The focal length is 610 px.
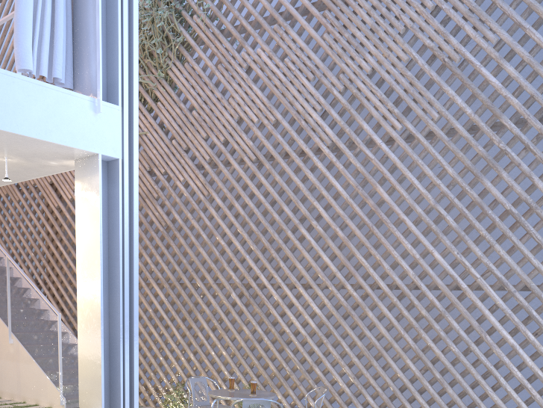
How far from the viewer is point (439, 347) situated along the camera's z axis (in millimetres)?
4417

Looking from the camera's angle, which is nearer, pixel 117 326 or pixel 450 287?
pixel 117 326

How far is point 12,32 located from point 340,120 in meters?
3.38

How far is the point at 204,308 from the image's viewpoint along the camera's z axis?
13.6 ft

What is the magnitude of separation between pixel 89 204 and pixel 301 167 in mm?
1874

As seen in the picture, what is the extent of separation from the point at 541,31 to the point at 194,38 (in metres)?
2.18

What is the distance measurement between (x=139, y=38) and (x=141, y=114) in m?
0.46

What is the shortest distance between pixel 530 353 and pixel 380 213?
150 centimetres

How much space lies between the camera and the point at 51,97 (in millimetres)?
2081

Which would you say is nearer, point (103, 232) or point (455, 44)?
point (103, 232)

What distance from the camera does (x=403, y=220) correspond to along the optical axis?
3459 millimetres

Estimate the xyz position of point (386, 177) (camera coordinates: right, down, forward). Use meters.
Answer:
(0.62, -0.12, 3.56)

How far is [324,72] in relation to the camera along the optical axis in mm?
3896

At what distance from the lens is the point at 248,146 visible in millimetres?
4165

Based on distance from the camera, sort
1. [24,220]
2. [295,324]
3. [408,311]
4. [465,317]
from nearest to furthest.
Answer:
[465,317] → [408,311] → [295,324] → [24,220]

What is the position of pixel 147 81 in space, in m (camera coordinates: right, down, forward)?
(-0.84, -0.76, 4.64)

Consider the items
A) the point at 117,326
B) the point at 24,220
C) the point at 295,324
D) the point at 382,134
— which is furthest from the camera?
the point at 24,220

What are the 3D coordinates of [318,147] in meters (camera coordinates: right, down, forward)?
(0.28, -0.30, 3.93)

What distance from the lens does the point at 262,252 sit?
4032 mm

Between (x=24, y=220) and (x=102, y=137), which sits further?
(x=24, y=220)

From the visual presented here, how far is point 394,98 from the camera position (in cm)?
504

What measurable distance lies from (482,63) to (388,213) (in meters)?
0.81

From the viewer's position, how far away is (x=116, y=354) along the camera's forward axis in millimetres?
2148
